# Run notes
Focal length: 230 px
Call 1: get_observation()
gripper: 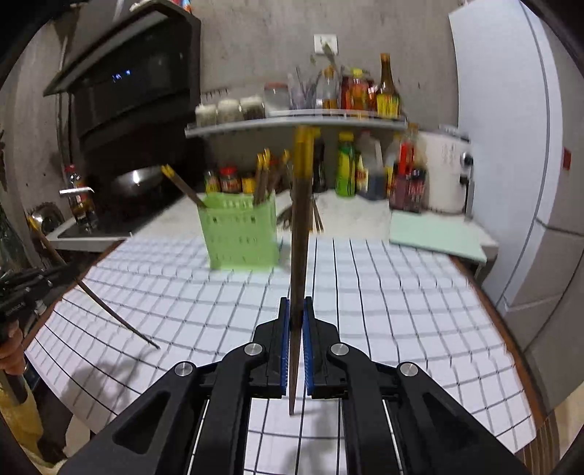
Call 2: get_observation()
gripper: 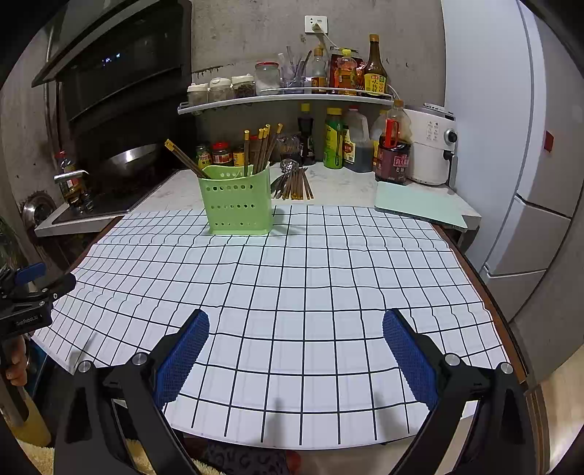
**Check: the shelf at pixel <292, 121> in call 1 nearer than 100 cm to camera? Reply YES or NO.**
YES

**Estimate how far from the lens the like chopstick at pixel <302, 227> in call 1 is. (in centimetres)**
About 8.2 cm from the camera.

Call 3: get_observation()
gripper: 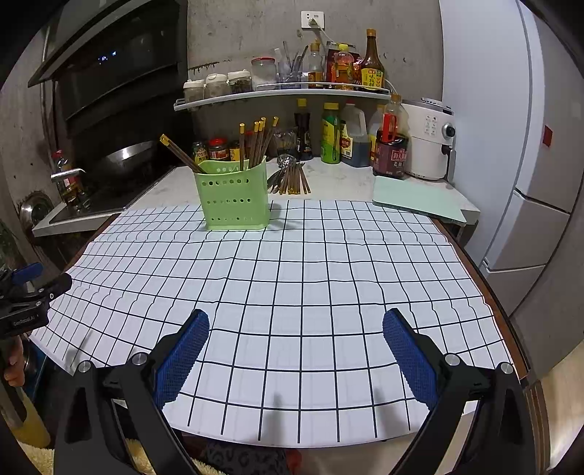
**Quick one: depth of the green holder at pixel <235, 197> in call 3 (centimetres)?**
It's 41.4 cm away.

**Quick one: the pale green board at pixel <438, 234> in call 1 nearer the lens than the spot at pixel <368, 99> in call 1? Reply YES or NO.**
YES

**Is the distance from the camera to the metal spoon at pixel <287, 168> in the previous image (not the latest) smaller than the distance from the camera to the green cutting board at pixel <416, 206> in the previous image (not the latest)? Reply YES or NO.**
NO

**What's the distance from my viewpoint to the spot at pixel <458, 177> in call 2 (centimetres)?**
66.4 cm.

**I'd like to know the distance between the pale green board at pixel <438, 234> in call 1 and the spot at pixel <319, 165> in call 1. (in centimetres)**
Best guess: 48.3 cm.

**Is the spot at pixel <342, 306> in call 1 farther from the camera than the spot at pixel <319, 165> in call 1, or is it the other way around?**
It's the spot at pixel <319, 165> in call 1.

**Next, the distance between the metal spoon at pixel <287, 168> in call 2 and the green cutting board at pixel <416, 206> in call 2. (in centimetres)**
roughly 45.7 cm

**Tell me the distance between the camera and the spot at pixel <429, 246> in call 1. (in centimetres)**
About 46.1 cm from the camera.

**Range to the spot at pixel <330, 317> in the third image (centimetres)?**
28.5 cm from the camera.

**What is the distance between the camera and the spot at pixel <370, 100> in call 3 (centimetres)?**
That's 67.4 cm.

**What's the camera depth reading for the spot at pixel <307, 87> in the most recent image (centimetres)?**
About 62.4 cm from the camera.

